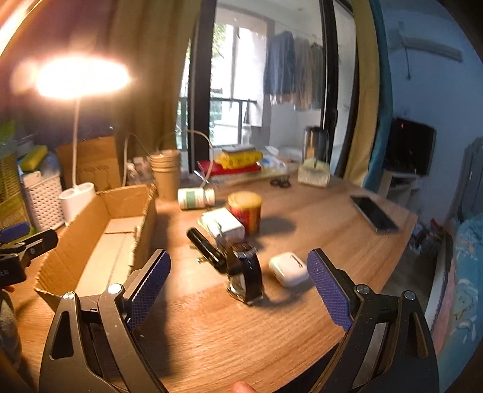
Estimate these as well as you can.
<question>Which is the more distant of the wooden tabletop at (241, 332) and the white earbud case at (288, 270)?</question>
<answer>white earbud case</answer>
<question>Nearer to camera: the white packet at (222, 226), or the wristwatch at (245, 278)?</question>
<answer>wristwatch</answer>
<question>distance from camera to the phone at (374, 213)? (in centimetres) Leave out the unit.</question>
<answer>35.5</answer>
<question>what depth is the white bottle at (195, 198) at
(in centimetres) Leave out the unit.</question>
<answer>37.7</answer>
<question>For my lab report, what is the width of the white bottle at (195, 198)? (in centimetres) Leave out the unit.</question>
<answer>4.6</answer>
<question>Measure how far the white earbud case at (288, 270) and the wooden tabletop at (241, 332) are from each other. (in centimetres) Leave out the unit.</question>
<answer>9.7</answer>
